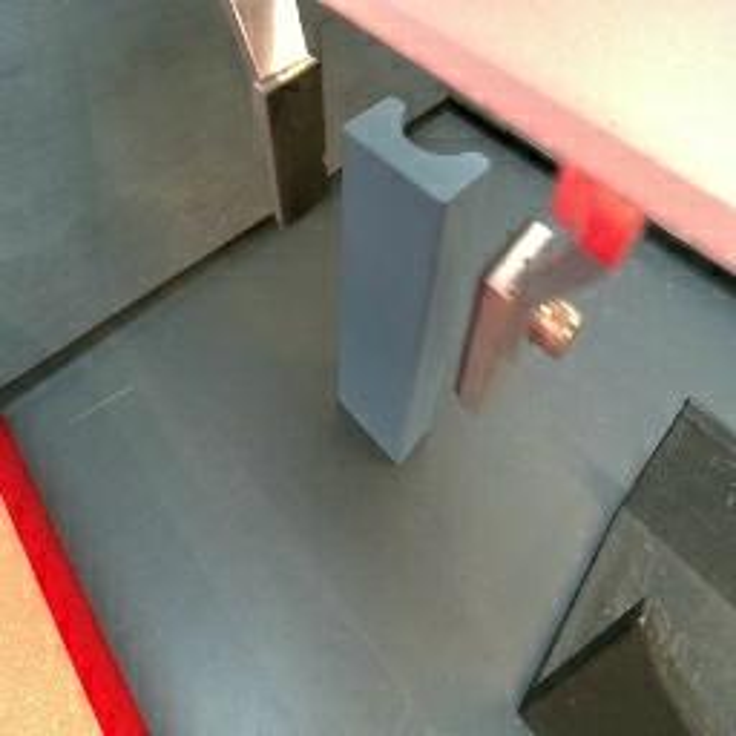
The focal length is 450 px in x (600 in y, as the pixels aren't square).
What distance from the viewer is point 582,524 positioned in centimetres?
18.3

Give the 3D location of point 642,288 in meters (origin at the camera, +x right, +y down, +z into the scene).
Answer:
(0.162, -0.034, 0.255)

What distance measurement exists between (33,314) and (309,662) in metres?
0.163

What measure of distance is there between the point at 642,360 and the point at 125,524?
0.811 feet

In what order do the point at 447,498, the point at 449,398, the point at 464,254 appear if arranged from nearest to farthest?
1. the point at 464,254
2. the point at 447,498
3. the point at 449,398

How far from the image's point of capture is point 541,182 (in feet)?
0.986

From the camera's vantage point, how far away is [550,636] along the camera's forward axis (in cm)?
16.1

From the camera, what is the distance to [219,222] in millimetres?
240

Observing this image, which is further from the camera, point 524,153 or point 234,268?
point 524,153

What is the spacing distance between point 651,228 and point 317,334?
0.212 m

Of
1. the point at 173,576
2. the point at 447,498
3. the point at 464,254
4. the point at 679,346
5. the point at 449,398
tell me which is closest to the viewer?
the point at 464,254

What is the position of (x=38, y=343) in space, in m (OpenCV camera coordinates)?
(-0.142, -0.008, 0.197)

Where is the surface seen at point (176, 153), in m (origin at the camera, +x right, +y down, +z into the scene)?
(-0.093, -0.082, 0.227)

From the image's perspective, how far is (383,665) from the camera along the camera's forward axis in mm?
154

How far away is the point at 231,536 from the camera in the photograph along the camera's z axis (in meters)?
0.173

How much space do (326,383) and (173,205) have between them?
105mm

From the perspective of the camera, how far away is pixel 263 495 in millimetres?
182

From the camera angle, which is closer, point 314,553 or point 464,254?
point 464,254

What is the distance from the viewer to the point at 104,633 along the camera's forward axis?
0.154 metres

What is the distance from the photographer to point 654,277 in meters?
0.260

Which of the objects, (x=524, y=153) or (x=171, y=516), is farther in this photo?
(x=524, y=153)

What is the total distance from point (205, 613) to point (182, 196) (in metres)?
0.154

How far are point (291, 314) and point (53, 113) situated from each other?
125 mm
